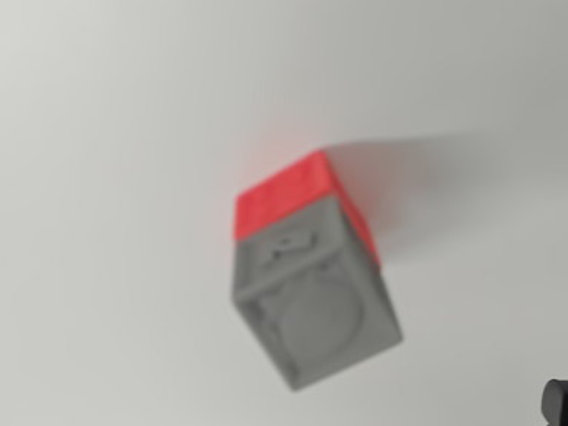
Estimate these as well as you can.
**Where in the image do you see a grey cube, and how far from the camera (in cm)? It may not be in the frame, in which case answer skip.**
(315,314), 31 cm

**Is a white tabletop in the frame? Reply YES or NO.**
YES.

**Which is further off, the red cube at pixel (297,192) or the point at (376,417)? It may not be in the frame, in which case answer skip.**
The point at (376,417).

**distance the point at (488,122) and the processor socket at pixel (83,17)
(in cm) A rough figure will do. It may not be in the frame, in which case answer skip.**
skip

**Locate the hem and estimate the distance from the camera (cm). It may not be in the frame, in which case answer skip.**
skip

